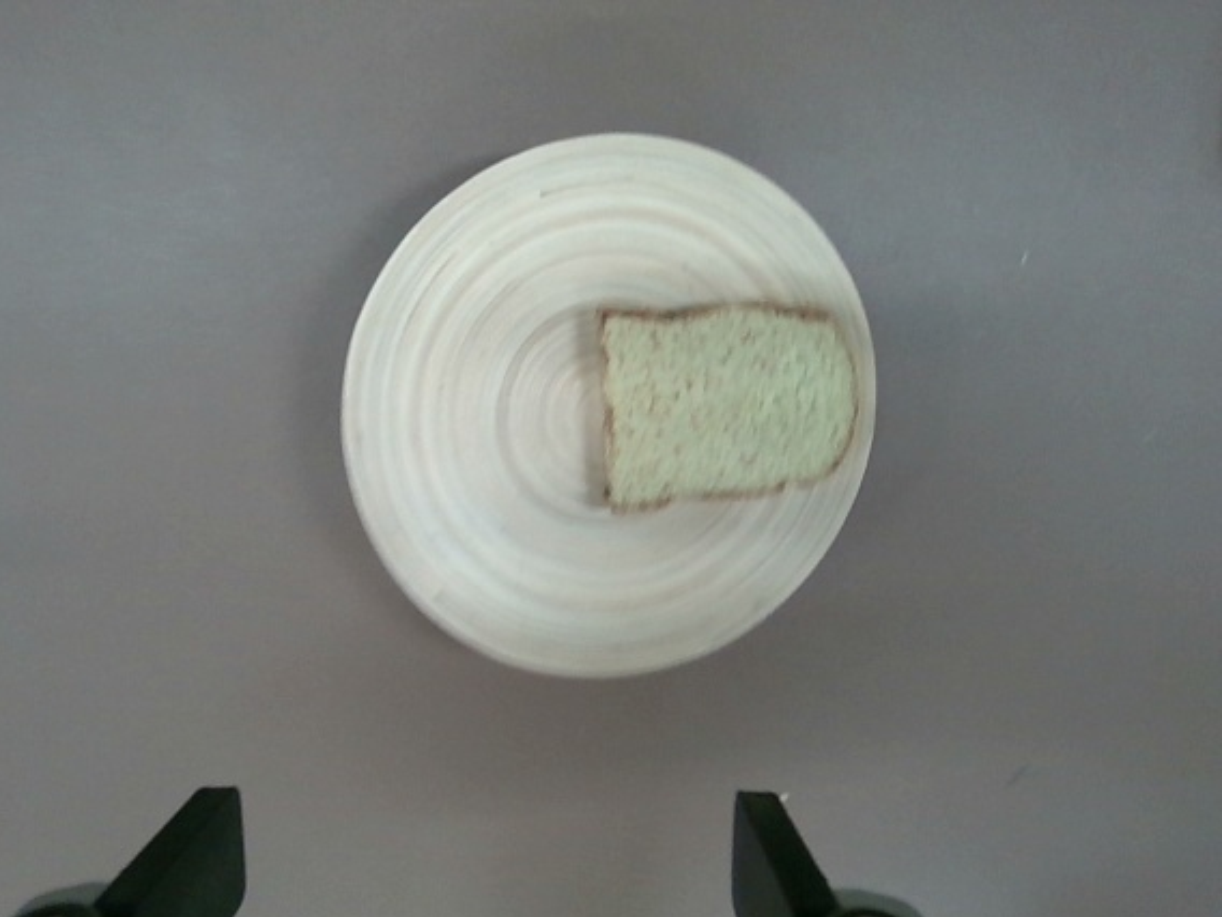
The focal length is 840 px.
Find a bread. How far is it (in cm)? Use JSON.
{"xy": [732, 399], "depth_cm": 47.2}
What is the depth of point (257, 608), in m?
0.51
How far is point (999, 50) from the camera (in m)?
0.47
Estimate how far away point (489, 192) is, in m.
0.43
